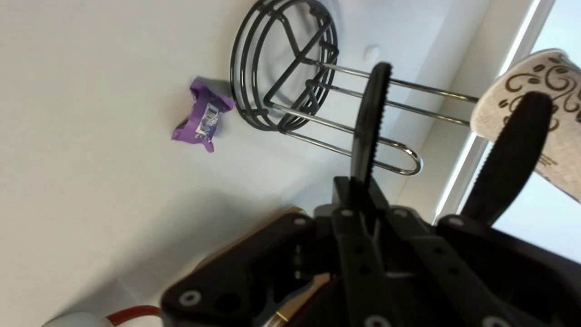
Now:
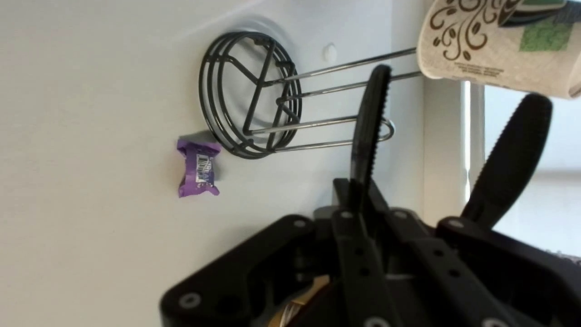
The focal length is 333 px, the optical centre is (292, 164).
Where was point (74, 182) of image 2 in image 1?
[68, 80]
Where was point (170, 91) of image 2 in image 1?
[207, 25]
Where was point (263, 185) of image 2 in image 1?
[257, 158]
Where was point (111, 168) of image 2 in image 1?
[114, 81]
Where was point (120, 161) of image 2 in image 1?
[127, 77]
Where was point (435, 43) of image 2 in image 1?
[500, 104]
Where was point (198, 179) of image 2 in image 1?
[199, 129]
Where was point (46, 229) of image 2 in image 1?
[17, 119]
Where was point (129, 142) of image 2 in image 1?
[144, 61]
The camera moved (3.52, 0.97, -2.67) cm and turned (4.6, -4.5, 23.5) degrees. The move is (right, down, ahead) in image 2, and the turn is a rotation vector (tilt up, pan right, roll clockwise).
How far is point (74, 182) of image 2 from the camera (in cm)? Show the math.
Match in image 1: (68, 80)
Lens distortion: small
With the camera's turn undone = (68, 80) rotated by (-4.6, 4.5, -23.5) degrees = (96, 196)
Parallax in x = 96 - 74 = 22 px
Pixels from centre = 96 - 292 = -196 px
Depth = (focal length × move right - pixels from centre × move ahead) / parallax = (333 × 3.52 - (-196) × (-2.67)) / 22 = (1172.16 - 523.32) / 22 = 648.84 / 22 = 29.5 cm
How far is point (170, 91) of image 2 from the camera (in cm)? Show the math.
Match in image 1: (207, 25)
Lens distortion: small
With the camera's turn undone = (207, 25) rotated by (-4.6, 4.5, -23.5) degrees = (195, 95)
Parallax in x = 195 - 170 = 25 px
Pixels from centre = 195 - 292 = -97 px
Depth = (focal length × move right - pixels from centre × move ahead) / parallax = (333 × 3.52 - (-97) × (-2.67)) / 25 = (1172.16 - 258.99) / 25 = 913.17 / 25 = 36.5 cm
